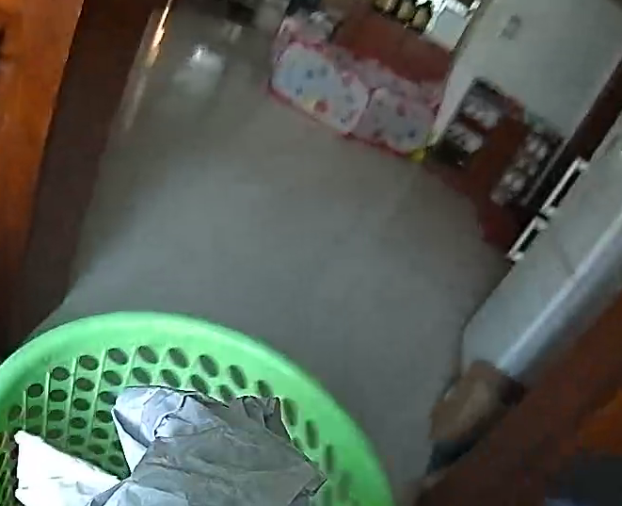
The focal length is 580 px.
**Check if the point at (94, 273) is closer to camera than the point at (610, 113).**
Yep

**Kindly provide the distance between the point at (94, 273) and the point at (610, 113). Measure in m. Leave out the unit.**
3.56

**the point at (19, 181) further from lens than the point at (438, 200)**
Nope

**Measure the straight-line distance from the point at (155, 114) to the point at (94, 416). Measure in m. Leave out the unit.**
2.57

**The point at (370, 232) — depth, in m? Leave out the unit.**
2.73

